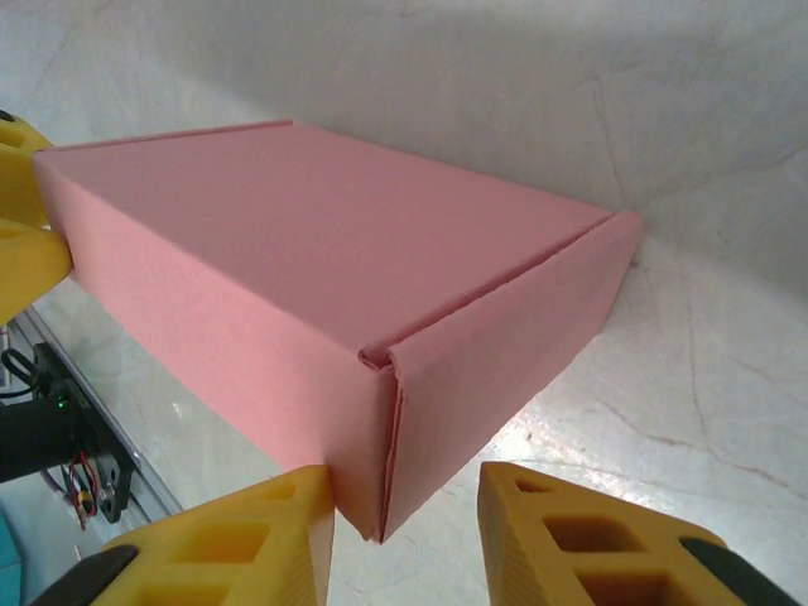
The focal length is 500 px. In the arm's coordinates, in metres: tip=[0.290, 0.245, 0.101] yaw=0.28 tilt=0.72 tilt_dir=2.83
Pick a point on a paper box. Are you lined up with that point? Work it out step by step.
Paper box: at (366, 302)
Spot straight below the gripper: (406, 491)
Error right in the image ≈ -0.004 m
Error up in the image ≈ 0.036 m
Image right, in the arm's axes = (cos(yaw), sin(yaw)) = (cos(0.28), sin(0.28)) = (0.961, 0.276)
Image up, in the arm's axes = (-sin(yaw), cos(yaw)) = (-0.276, 0.961)
Move = error right × image right + error up × image up = -0.004 × (0.961, 0.276) + 0.036 × (-0.276, 0.961) = (-0.014, 0.033) m
New position = tip + move = (0.290, 0.245) + (-0.014, 0.033) = (0.276, 0.278) m
Length of the move = √((-0.014)² + 0.033²) = 0.036 m
Lined up (within 0.02 m)? 0.036 ≥ 0.02, so no
